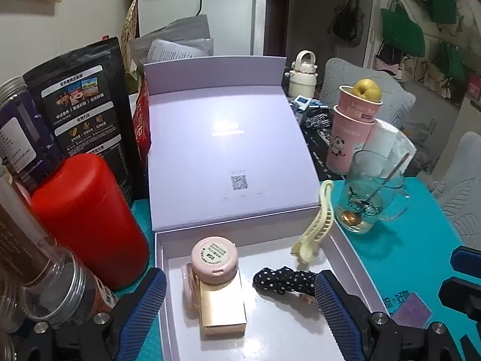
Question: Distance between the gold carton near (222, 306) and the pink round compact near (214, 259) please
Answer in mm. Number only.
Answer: 48

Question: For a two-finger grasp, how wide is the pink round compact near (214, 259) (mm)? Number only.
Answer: 47

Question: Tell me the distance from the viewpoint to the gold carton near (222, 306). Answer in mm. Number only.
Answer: 212

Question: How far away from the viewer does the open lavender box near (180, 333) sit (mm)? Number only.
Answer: 221

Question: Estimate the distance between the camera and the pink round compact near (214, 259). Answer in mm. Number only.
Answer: 225

